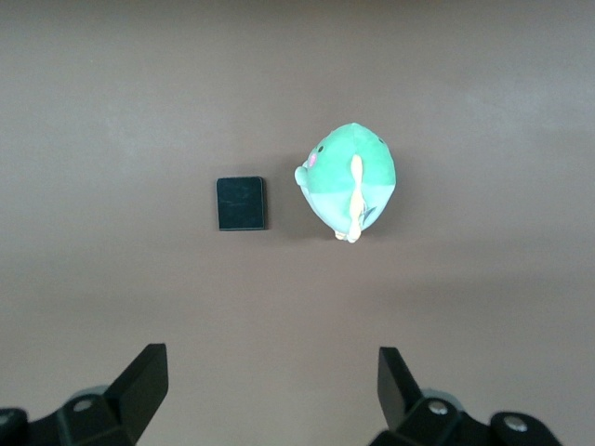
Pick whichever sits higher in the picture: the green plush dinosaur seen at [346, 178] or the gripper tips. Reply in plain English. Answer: In the picture, the green plush dinosaur seen at [346, 178] appears higher than the gripper tips.
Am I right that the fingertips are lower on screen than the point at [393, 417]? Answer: No.
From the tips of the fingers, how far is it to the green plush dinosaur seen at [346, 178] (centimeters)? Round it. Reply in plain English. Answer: From the fingertips, the distance to the green plush dinosaur seen at [346, 178] comes to 26 cm.
